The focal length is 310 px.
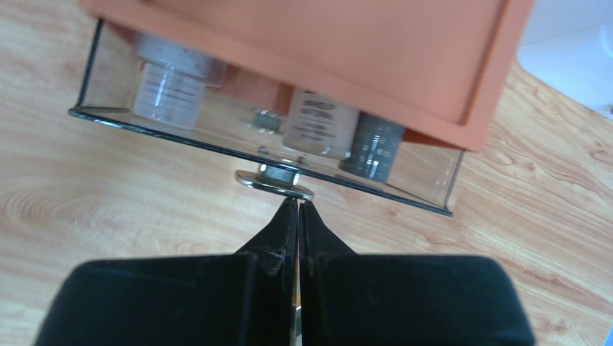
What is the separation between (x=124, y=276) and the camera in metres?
0.03

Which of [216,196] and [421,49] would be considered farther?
[216,196]

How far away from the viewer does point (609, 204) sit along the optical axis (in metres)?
0.40

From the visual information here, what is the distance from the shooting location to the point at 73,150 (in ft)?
0.73

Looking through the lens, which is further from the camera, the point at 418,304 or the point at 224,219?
the point at 224,219

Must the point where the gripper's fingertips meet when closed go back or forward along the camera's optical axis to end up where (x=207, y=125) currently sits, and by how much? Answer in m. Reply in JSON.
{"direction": "forward", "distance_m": 0.096}

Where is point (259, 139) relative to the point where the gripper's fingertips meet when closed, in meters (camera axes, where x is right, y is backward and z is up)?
(-0.036, -0.110, 0.044)

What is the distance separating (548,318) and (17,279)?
0.56 m

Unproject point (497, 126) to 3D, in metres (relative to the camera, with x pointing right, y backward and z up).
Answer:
(0.208, -0.328, 0.047)

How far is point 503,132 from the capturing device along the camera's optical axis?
33.2cm

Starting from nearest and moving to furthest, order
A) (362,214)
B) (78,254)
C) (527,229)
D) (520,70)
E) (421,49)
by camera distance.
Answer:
(421,49), (78,254), (362,214), (520,70), (527,229)

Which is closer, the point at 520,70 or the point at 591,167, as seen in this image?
the point at 520,70

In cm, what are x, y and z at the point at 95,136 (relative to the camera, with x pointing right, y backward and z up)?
(-15.2, -22.5, 2.5)

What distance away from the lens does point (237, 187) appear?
0.853 feet

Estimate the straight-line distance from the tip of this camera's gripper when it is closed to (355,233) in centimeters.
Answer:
16.2

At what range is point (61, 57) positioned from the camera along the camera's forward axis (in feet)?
0.70

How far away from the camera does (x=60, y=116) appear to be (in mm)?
217

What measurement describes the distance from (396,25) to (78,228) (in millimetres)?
254

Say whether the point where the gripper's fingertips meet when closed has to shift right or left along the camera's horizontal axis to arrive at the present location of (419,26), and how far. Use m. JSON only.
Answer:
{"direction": "right", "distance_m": 0.048}

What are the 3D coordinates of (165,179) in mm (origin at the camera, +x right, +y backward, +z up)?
(-108, -243, -7)

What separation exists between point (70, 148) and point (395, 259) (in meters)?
0.26

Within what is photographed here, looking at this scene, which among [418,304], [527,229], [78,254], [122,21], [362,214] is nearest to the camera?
[418,304]

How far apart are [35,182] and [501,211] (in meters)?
0.44

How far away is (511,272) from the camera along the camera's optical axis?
36.6 cm

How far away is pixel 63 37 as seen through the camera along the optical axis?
0.21m

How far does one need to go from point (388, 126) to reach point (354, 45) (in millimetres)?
35

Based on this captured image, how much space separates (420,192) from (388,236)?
0.06 metres
